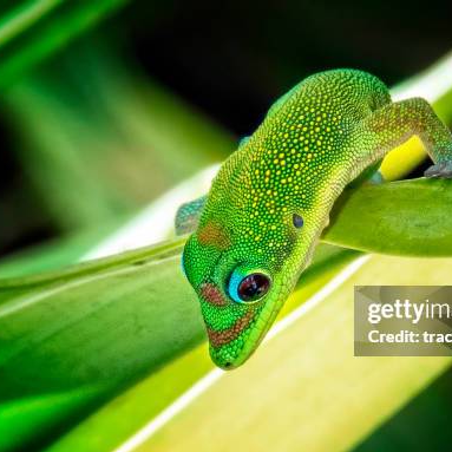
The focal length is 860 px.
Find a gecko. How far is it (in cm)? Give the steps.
Position in the image: (295, 196)
Opposite edges: (198, 300), (387, 90)
Span in pixels = √((387 − 198)² + (300 − 90)²) = 283 px
Real span ≈ 2.8 cm
Distance = focal length × real span ÷ span in pixels = 860 × 2.8 ÷ 283 = 8.5 cm
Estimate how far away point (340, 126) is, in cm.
8.9
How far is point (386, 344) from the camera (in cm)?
8.8
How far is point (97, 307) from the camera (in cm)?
7.7
